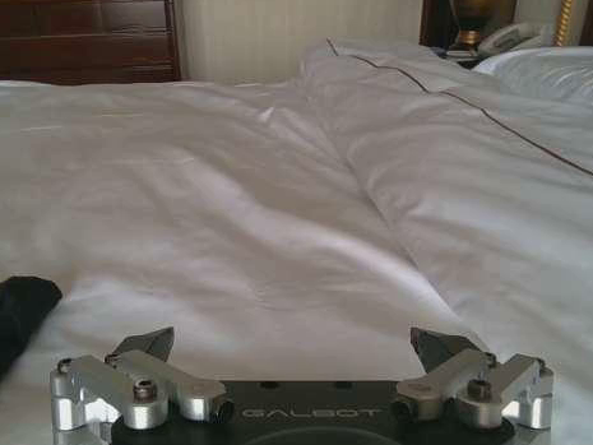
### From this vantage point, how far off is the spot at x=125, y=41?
2746 millimetres.

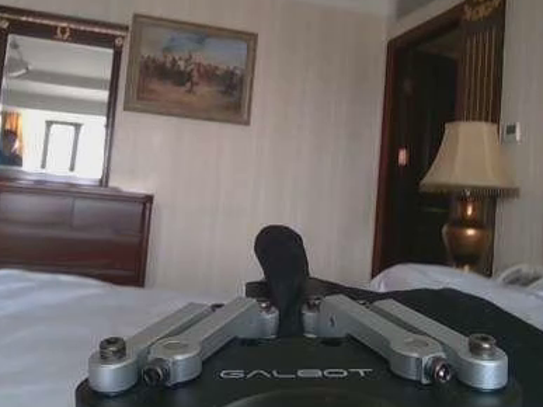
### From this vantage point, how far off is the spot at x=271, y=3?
3603 millimetres.

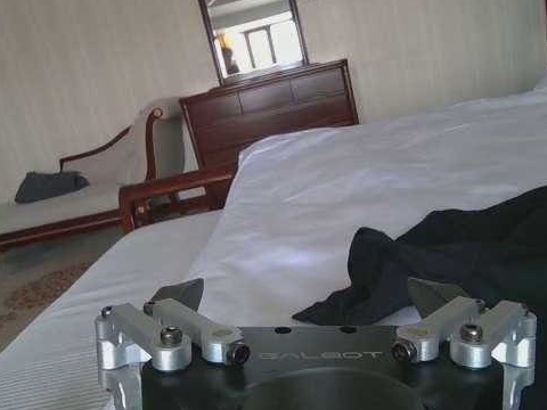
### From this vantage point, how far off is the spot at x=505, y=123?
961 millimetres.

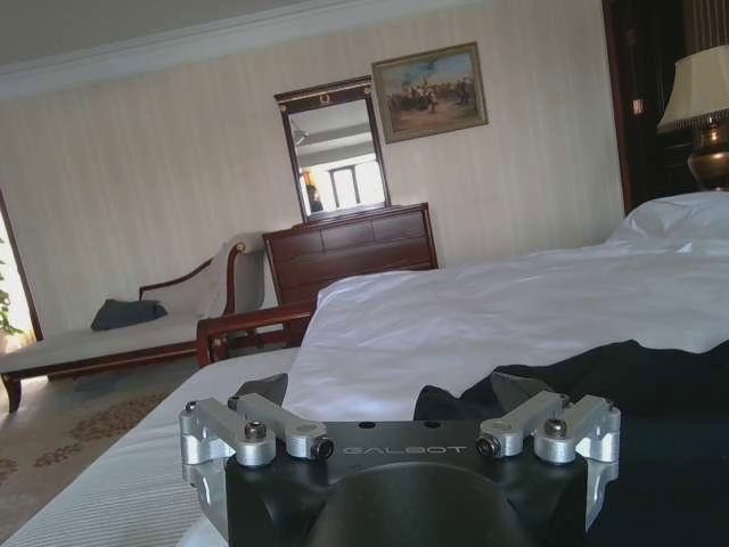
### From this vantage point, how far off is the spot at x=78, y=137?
3485 millimetres.

